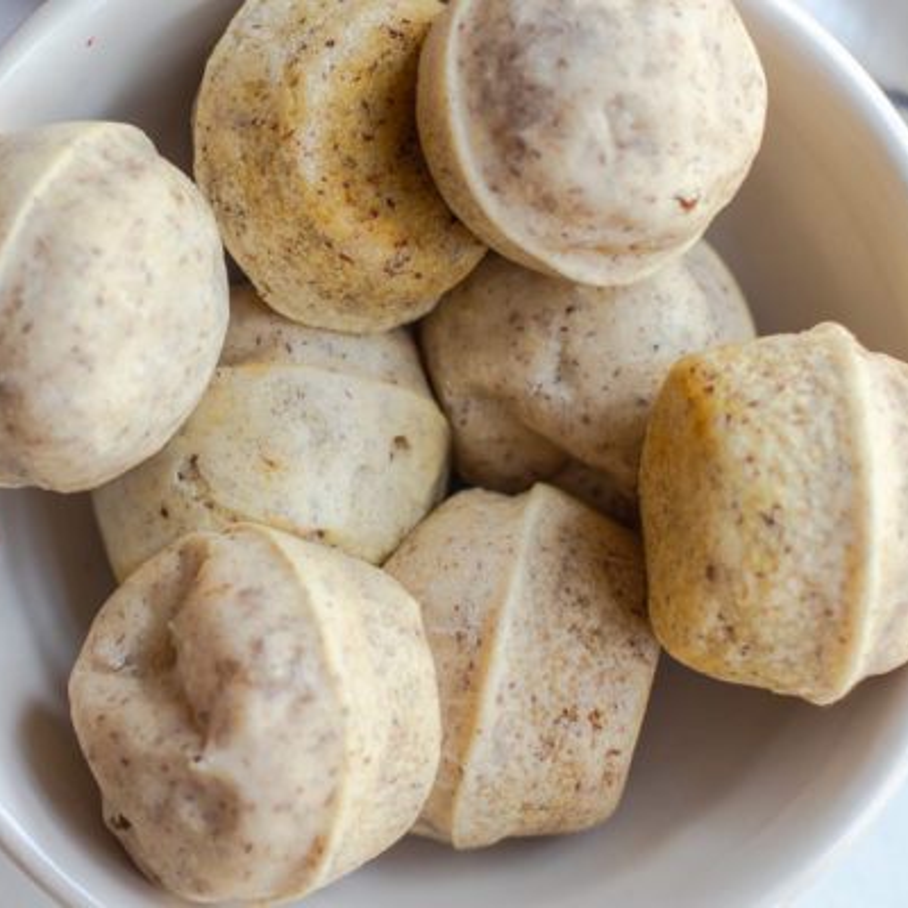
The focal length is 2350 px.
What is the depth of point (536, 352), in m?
0.334
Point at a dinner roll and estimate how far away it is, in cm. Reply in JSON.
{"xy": [802, 514], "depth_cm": 30.4}
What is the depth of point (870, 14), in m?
0.391
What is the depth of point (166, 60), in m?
0.343
